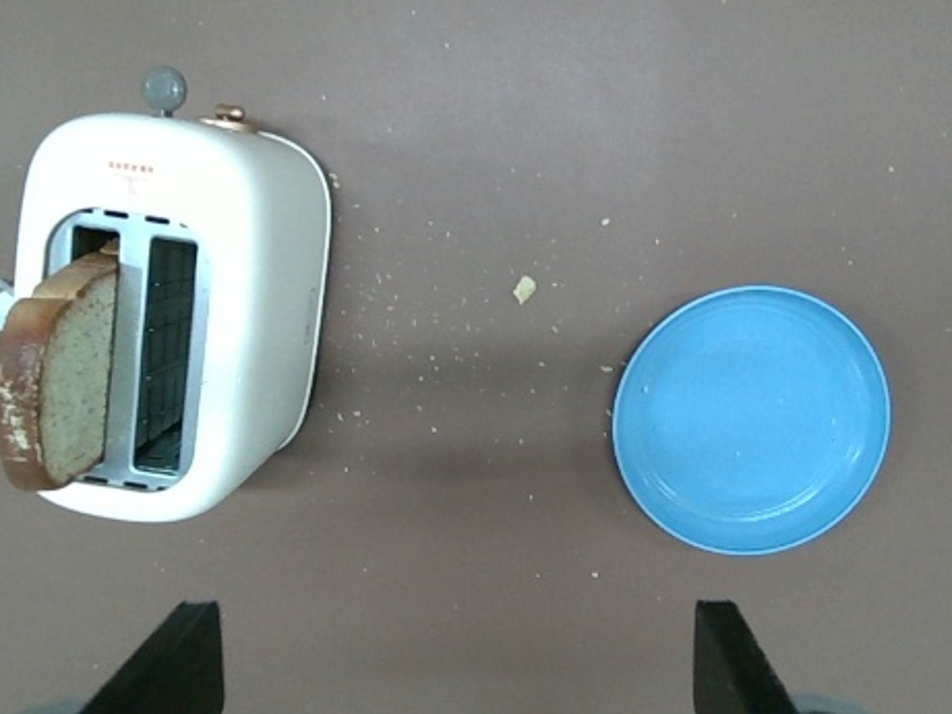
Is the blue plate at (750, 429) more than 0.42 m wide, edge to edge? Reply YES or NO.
NO.
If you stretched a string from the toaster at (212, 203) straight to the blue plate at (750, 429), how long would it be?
0.399 m.
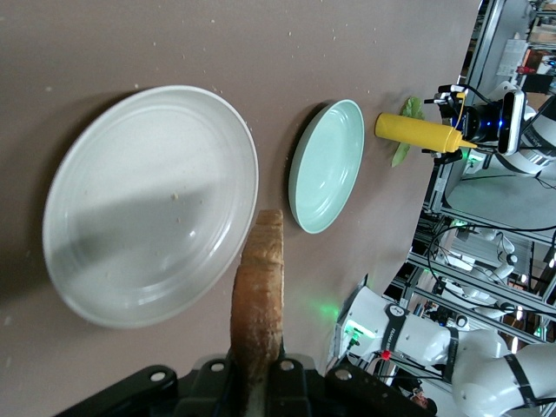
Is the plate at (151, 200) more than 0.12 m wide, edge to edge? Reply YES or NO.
YES.
